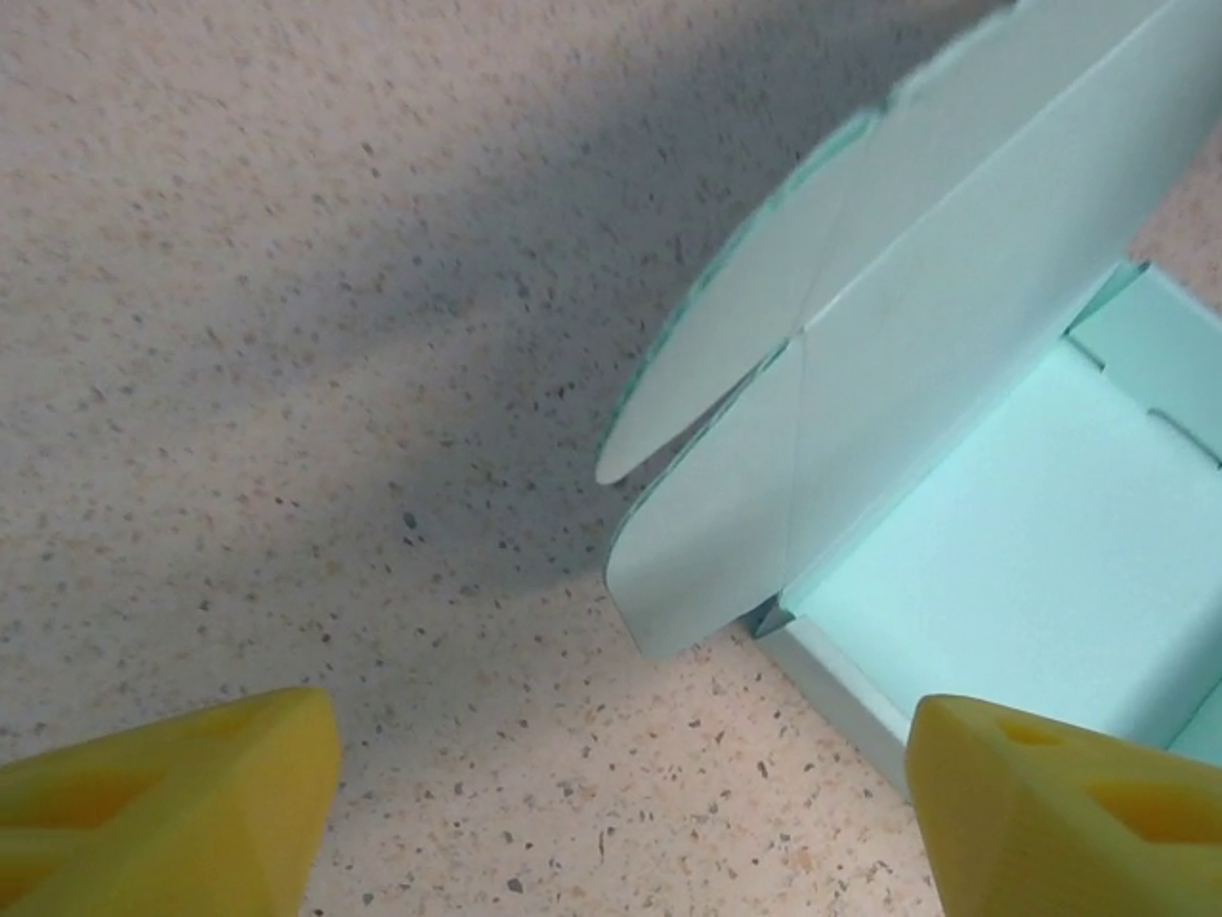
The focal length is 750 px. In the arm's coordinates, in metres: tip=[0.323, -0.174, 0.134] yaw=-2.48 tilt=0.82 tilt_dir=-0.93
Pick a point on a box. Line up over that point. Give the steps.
Box: pixel (948, 472)
Going straight down, the gripper lands at: (611, 730)
Gap right in the image ≈ 0.105 m
Gap up in the image ≈ 0.076 m
Image right, in the arm's axes = (cos(yaw), sin(yaw)) = (cos(-2.48), sin(-2.48)) = (-0.789, -0.614)
Image up, in the arm's axes = (-sin(yaw), cos(yaw)) = (0.614, -0.789)
Move = gap right * image right + gap up * image up = 0.105 * (-0.789, -0.614) + 0.076 * (0.614, -0.789) = (-0.036, -0.124) m
New position = tip + move = (0.323, -0.174) + (-0.036, -0.124) = (0.287, -0.298) m
Length of the move = sqrt((-0.036)^2 + (-0.124)^2) = 0.129 m
Lined up before moving (within 0.02 m)? 0.129 >= 0.02, so no
